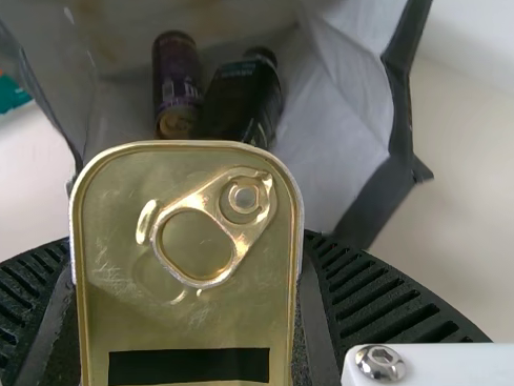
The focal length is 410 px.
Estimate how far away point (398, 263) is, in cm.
31.1
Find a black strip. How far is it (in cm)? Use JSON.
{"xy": [226, 364], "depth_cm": 10.0}
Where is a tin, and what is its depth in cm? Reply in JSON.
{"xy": [186, 227], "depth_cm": 9.7}
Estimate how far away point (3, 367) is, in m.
0.07
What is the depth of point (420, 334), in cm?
7.3
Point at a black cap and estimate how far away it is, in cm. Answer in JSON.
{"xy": [259, 51], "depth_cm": 42.2}
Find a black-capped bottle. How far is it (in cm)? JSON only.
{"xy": [243, 106], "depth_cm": 36.8}
